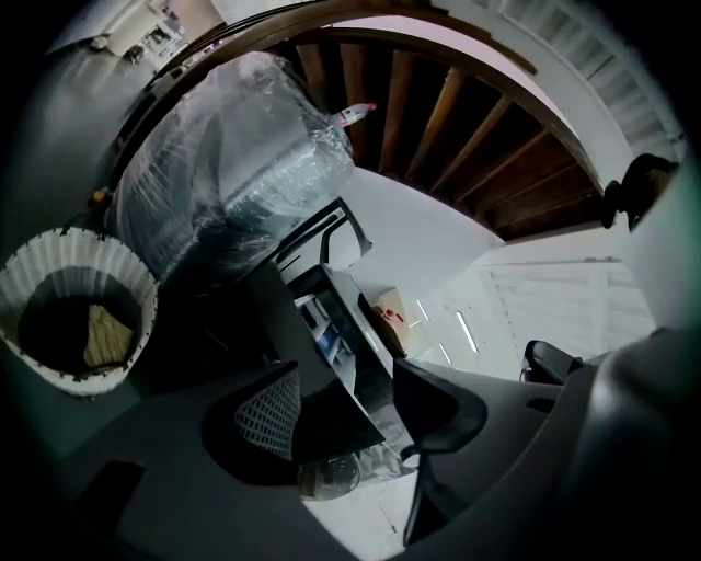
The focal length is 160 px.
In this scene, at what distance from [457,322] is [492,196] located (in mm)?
3205

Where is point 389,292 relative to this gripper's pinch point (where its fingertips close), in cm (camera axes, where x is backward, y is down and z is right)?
(-148.3, 8.4, 39.9)

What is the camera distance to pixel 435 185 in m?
1.310

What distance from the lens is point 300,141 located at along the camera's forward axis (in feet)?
1.106

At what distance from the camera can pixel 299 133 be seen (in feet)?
1.052

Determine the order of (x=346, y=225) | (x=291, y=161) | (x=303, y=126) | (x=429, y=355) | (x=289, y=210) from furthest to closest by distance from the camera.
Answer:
(x=429, y=355)
(x=346, y=225)
(x=289, y=210)
(x=291, y=161)
(x=303, y=126)

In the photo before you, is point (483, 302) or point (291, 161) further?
point (483, 302)

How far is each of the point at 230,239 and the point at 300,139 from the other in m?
0.366

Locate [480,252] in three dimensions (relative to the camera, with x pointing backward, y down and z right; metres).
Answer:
(-1.517, -0.280, 1.447)

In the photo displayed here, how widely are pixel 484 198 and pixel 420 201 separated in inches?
24.45

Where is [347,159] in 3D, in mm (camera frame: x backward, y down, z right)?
(-463, -381, -1)

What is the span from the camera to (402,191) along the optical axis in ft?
5.012

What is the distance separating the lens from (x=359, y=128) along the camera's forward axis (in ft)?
3.550

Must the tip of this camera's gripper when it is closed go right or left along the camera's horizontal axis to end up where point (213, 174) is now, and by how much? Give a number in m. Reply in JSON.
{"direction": "left", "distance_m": 0.347}

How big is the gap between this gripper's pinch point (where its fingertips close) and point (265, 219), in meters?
0.517

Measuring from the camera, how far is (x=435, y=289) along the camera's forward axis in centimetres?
161.9

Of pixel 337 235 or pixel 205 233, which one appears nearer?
pixel 205 233

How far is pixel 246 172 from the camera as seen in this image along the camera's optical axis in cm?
34.3

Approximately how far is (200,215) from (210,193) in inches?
2.57

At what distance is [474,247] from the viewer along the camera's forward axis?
1.514m

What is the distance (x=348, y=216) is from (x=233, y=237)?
0.797m

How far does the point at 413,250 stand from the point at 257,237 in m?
1.441

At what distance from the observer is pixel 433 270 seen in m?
1.597

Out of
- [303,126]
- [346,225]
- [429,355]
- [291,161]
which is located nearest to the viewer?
[303,126]

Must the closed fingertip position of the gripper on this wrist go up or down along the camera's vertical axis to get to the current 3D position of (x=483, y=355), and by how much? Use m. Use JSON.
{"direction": "down", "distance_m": 1.744}

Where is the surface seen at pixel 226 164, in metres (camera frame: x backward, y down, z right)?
(-0.309, -0.284, -0.305)

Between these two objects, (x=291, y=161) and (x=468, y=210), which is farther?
(x=468, y=210)
